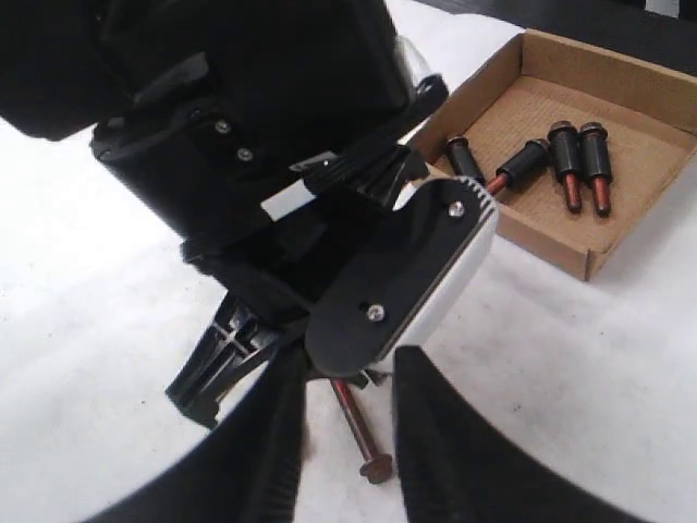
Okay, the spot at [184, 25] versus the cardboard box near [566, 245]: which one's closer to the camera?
the spot at [184, 25]
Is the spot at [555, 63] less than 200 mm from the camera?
no
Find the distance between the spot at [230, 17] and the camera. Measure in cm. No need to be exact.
15 cm
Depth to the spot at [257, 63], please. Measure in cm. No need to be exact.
16 cm
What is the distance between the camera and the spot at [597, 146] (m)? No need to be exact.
0.38 m
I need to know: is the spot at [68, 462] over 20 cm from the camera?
yes
